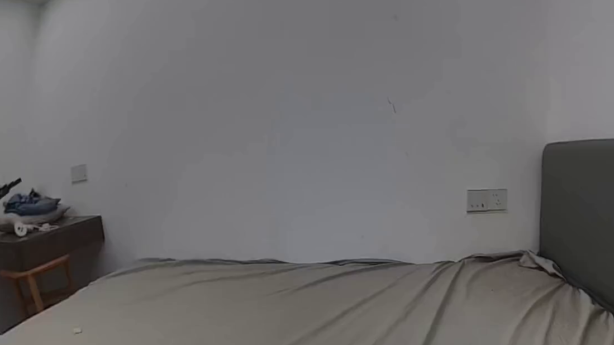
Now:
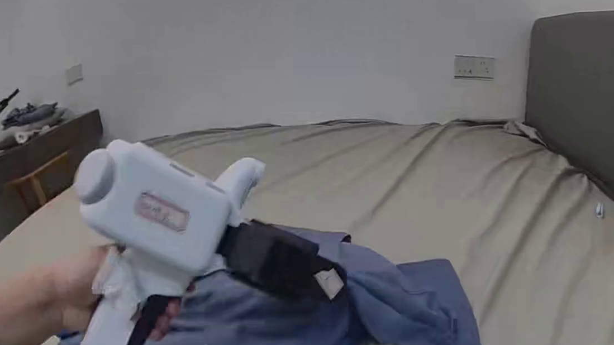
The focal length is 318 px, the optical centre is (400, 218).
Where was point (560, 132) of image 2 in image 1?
[579, 265]
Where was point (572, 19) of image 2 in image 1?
[586, 147]
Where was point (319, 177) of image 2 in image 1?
[336, 342]
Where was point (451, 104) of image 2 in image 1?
[466, 238]
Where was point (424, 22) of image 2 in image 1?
[435, 156]
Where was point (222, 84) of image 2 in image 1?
[228, 214]
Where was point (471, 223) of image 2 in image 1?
out of view
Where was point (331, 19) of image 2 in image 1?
[340, 154]
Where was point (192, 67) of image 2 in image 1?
[198, 191]
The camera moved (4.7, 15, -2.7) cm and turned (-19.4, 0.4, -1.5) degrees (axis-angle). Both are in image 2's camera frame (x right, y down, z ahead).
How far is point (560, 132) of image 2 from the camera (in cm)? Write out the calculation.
In image 1: (579, 265)
Lens distortion: too large to triangulate
Depth ≈ 101.4 cm
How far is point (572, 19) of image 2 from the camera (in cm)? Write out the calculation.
In image 1: (586, 147)
Lens distortion: too large to triangulate
Depth ≈ 81.7 cm
